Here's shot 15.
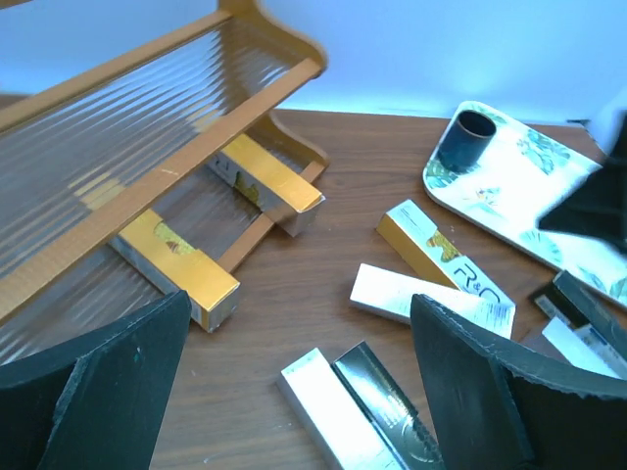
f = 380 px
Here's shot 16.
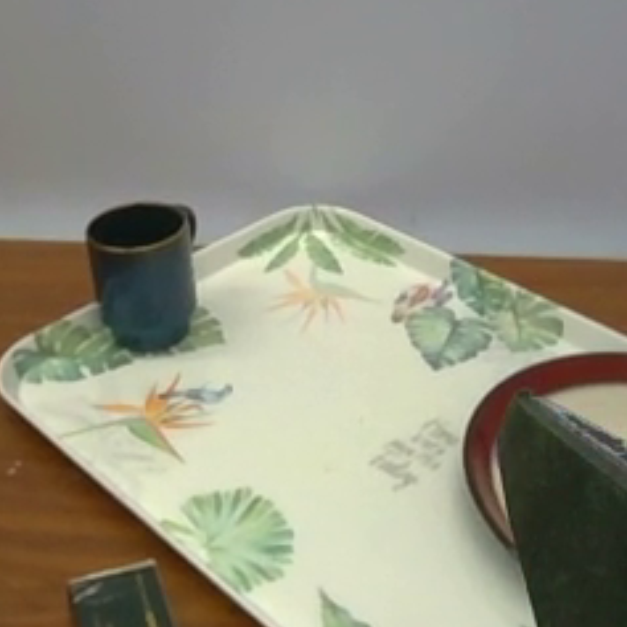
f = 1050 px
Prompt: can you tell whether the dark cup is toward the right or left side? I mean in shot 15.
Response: right

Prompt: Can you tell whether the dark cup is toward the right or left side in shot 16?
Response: left

